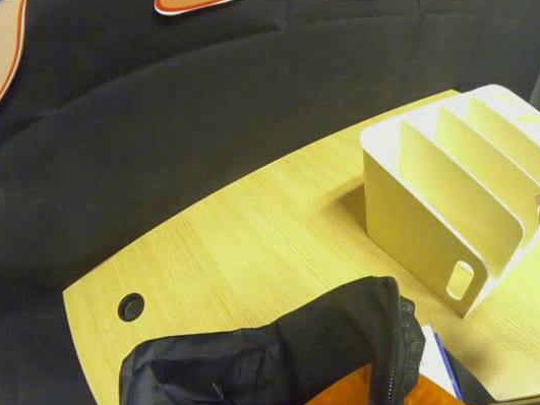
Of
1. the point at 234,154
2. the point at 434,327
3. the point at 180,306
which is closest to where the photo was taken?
the point at 434,327

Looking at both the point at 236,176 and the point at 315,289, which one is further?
the point at 236,176

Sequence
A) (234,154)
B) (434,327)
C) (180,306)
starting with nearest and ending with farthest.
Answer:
(434,327)
(180,306)
(234,154)

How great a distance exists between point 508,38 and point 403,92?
30.9cm

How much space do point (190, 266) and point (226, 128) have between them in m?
0.26

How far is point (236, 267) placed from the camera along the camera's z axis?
46.8 cm

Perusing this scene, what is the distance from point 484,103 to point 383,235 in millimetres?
232

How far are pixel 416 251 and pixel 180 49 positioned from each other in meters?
0.44

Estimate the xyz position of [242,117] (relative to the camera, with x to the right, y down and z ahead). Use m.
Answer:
(-0.054, -0.163, 0.544)

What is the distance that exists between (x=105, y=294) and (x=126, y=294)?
0.173 feet

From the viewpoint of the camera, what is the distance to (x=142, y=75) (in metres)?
0.40

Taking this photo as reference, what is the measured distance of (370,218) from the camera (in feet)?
1.32

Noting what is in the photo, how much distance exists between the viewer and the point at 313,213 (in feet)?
1.70

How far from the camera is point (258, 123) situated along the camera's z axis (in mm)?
571

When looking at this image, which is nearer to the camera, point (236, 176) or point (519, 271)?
point (519, 271)

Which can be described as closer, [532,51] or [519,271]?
[519,271]

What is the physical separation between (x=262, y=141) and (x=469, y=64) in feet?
1.75

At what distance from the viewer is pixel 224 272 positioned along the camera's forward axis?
465 millimetres

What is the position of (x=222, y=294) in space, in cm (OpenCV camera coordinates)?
(-7.2, 14.0, 43.5)

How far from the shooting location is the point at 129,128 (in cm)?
44.5

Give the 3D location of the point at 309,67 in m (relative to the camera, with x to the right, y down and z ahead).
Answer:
(0.051, -0.270, 0.530)

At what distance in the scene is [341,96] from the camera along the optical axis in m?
0.61

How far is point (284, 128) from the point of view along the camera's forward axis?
0.61m
